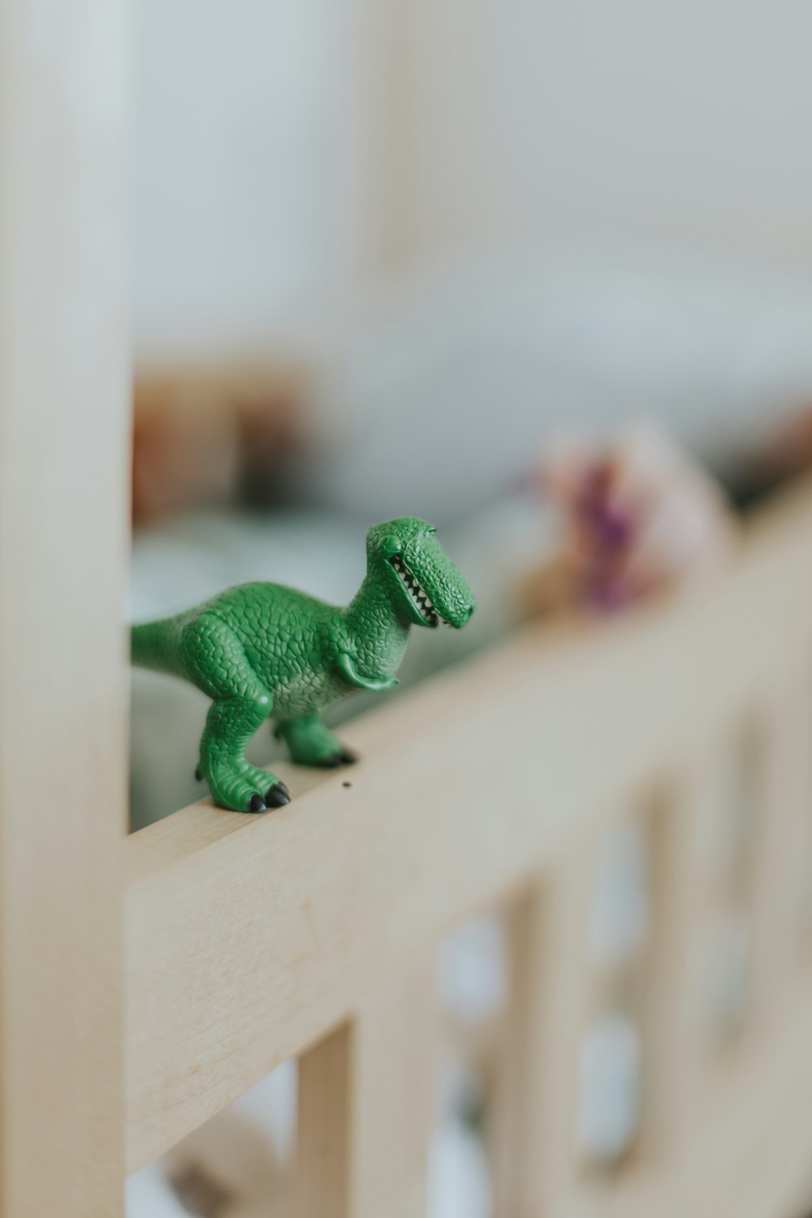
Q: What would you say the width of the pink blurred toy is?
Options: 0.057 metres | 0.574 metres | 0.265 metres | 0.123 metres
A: 0.057 metres
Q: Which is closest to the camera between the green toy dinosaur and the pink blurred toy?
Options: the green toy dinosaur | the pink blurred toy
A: the green toy dinosaur
